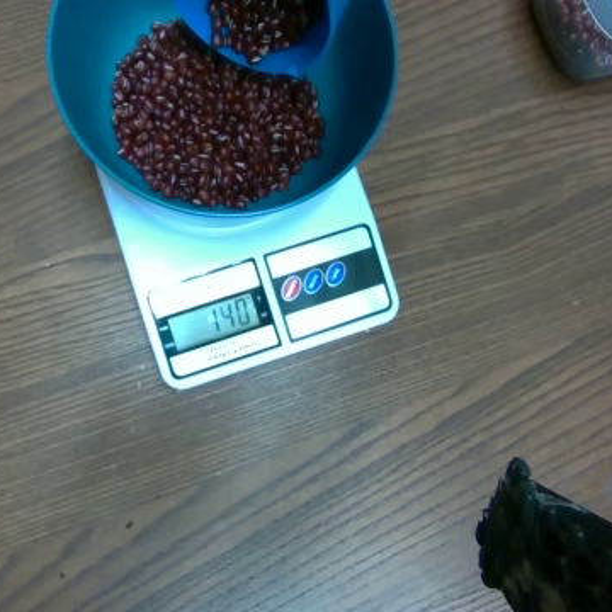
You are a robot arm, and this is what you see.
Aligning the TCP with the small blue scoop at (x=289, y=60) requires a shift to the right.
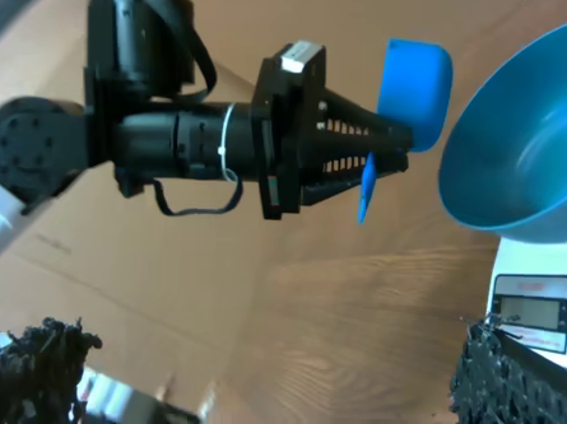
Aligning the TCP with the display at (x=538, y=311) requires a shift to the right.
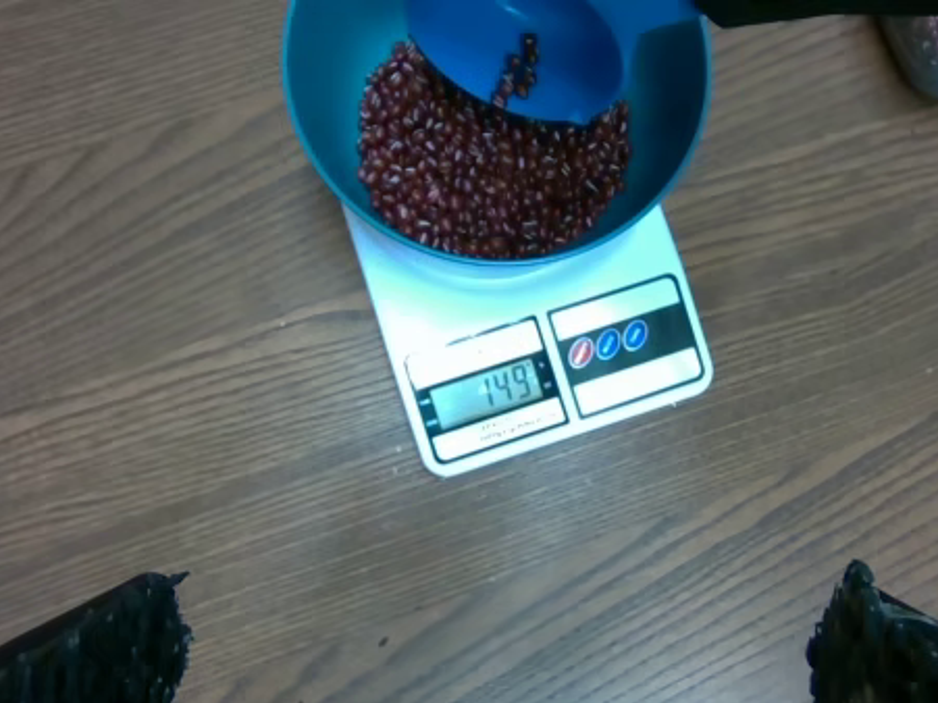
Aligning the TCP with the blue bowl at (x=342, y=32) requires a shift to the left.
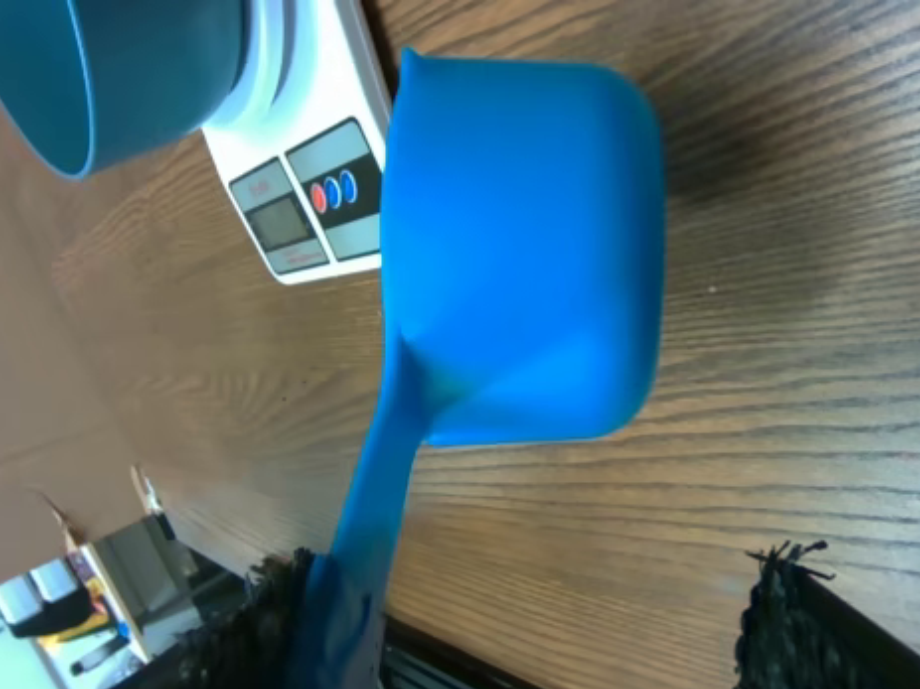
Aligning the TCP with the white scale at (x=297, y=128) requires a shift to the left.
